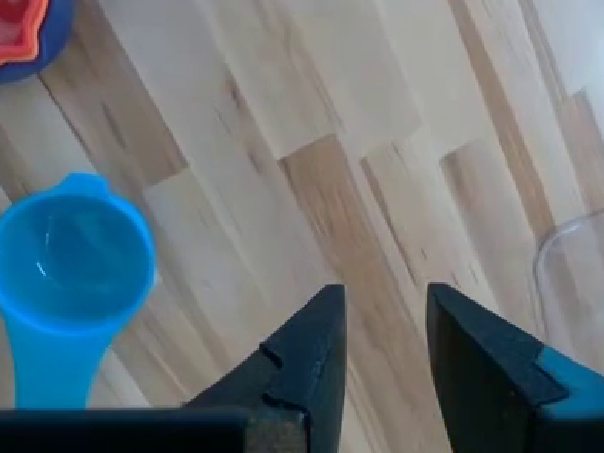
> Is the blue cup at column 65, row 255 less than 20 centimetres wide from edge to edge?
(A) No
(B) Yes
(B)
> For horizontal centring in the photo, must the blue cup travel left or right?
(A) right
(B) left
(A)
